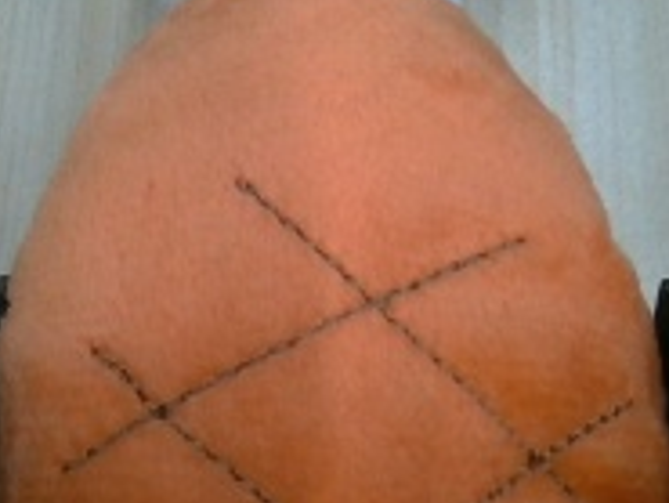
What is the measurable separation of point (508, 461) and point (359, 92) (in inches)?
1.41

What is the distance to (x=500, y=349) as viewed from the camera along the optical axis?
0.069 meters

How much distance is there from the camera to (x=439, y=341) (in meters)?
0.068

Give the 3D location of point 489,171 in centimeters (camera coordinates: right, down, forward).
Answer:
(1.4, -0.7, 7.4)

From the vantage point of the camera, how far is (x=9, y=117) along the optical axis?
0.426 ft

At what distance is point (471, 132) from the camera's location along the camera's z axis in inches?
2.97

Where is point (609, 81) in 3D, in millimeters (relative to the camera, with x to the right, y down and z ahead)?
(47, -29, 142)

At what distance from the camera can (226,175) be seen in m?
0.072

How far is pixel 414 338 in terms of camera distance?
0.222 ft

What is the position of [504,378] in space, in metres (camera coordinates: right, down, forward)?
(0.014, 0.011, 0.068)

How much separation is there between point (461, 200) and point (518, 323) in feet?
0.039

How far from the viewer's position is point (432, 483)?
65 mm

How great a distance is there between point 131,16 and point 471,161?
8.7 cm

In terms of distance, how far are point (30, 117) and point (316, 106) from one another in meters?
0.076

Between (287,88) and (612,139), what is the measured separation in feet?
0.271

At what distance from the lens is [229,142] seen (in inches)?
2.87

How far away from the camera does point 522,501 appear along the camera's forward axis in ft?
0.217

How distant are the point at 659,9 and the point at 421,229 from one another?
0.101 metres
